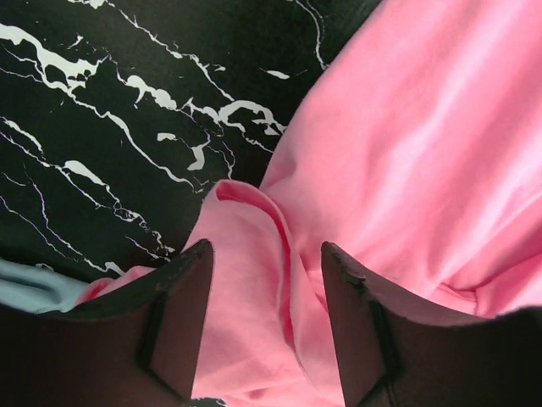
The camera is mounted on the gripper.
I'm wondering how far the point at column 371, row 305 is from the point at column 182, row 136. Report lengths in millimeters. Roughly is fine.
Looks like 134 mm.
Who's farther from the camera here, the point at column 450, row 222 or the point at column 371, row 305?
The point at column 450, row 222 is the more distant one.
Camera distance of the point at column 282, row 128? Report lengths in millimeters. Roughly is fine.
It's 162 mm away.
How far from the point at column 76, row 325 is the point at column 461, row 274? Report lengths in millimeters. Roughly is fine.
179 mm or so.
What distance is the point at column 76, row 325 from the camera at? Report lengths in millimeters. Roughly is fine.
Looks like 45 mm.
So how far away from us is the point at column 461, row 274 in this picture? Report lengths in millimeters. Roughly is fine.
170 mm or so.
Report the point-to-point distance between the point at column 84, row 46 and the point at column 450, row 222. Report lengths in millimeters. Roughly is fine.
roughly 196 mm
depth from camera for the point at column 84, row 46
Report lengths in millimeters. Roughly is fine.
It's about 166 mm away.
